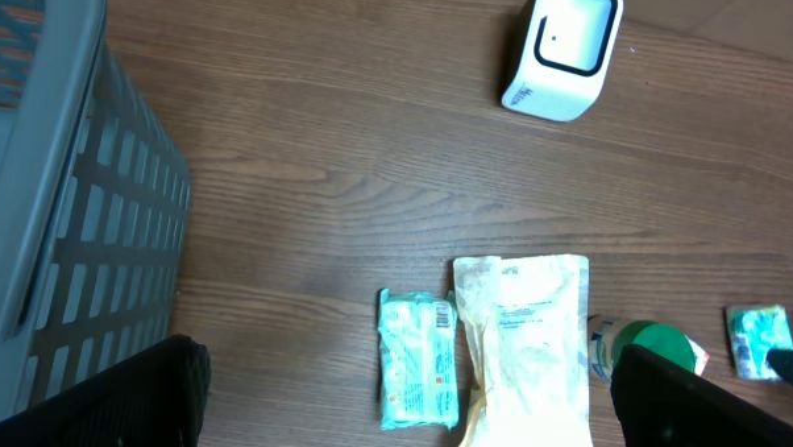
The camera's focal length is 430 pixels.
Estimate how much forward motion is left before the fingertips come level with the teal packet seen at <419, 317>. Roughly 247 mm ahead of the tips.
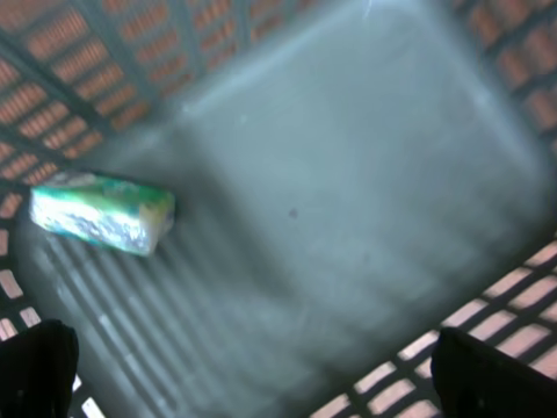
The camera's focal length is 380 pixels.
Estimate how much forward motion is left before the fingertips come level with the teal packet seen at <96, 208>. Roughly 124 mm ahead of the tips.
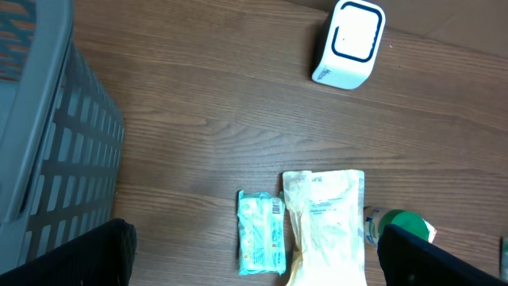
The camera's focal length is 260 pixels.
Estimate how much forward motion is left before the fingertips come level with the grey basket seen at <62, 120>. Roughly 101 mm ahead of the tips.
